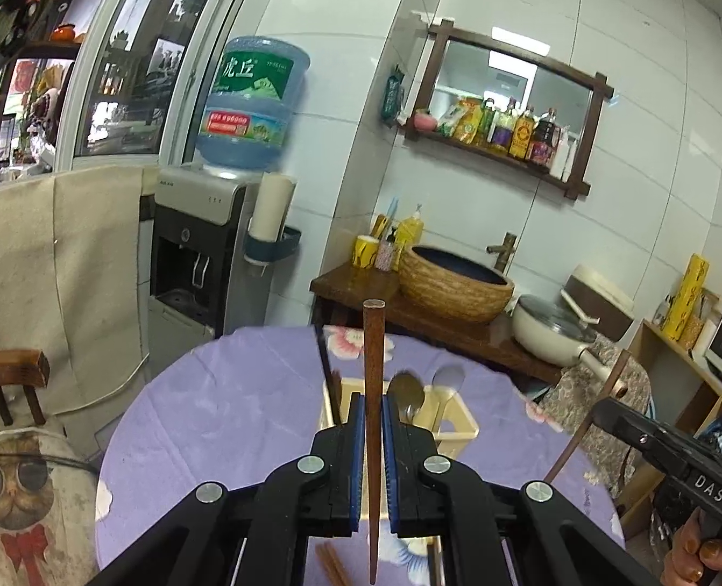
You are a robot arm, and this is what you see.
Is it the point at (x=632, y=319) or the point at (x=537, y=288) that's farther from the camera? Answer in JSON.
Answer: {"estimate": "point at (x=537, y=288)"}
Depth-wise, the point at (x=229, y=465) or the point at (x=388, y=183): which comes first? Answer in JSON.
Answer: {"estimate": "point at (x=229, y=465)"}
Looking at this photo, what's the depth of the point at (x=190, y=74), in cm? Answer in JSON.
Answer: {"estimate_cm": 76.1}
